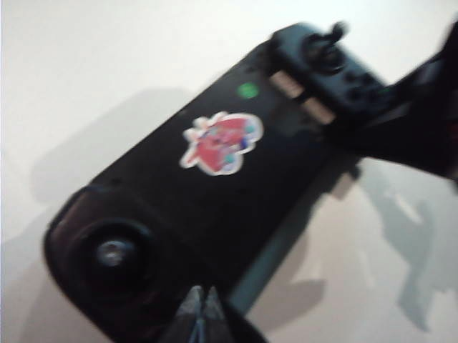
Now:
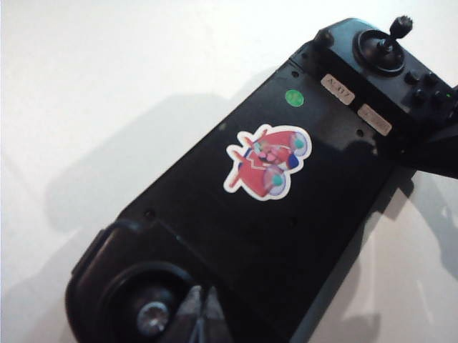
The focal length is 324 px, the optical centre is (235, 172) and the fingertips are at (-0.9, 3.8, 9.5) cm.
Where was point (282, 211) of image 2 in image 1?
[232, 184]
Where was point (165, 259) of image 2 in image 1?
[128, 217]
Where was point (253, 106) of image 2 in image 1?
[210, 97]
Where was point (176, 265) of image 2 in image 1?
[137, 221]
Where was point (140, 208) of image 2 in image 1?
[108, 177]
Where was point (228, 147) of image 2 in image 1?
[187, 130]
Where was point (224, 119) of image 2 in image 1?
[184, 107]
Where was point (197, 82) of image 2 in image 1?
[165, 77]
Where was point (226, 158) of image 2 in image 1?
[185, 139]
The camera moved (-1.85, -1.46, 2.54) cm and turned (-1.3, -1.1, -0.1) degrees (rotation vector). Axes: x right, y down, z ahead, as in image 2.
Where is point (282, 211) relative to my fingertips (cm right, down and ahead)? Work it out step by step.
Same point in image 1: (232, 184)
Lens distortion: small
With the camera's turn undone = (232, 184) rotated by (1.3, 1.1, 0.1) degrees = (238, 177)
Shift in x = 238 - 282 = -44 px
Pixels from centre = 238 - 235 = 3 px
Depth = (focal length * move right - pixels from centre * move ahead) / shift = (324 * (-1.85) - 3 * 2.54) / (-44) = (-599.4 - 7.62) / (-44) = -607.02 / (-44) = 13.8 cm
Right of the camera = (x - centre x) * depth / focal length = (282 - 235) * 13.8 / 324 = 2.0 cm
Down from the camera = (y - centre y) * depth / focal length = (211 - 172) * 13.8 / 324 = 1.7 cm
From the fingertips = (right, down, depth) - fingertips = (2.0, 1.7, 13.8) - (-0.9, 3.8, 9.5) = (2.9, -2.1, 4.3) cm
Is that point where the fingertips would close? no
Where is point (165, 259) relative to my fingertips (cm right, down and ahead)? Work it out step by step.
Same point in image 1: (128, 217)
Lens distortion: small
With the camera's turn undone = (128, 217) rotated by (1.3, 1.1, 0.1) degrees = (135, 209)
Shift in y = 209 - 259 = -50 px
Pixels from centre = 209 - 172 = 37 px
Depth = (focal length * move down - pixels from centre * move ahead) / shift = (324 * (-1.46) - 37 * 2.54) / (-50) = (-473.04 - 93.98) / (-50) = -567.02 / (-50) = 11.3 cm
Right of the camera = (x - centre x) * depth / focal length = (165 - 235) * 11.3 / 324 = -2.4 cm
Down from the camera = (y - centre y) * depth / focal length = (259 - 172) * 11.3 / 324 = 3.0 cm
From the fingertips = (right, down, depth) - fingertips = (-2.4, 3.0, 11.3) - (-0.9, 3.8, 9.5) = (-1.5, -0.8, 1.8) cm
Is that point where the fingertips would close? no
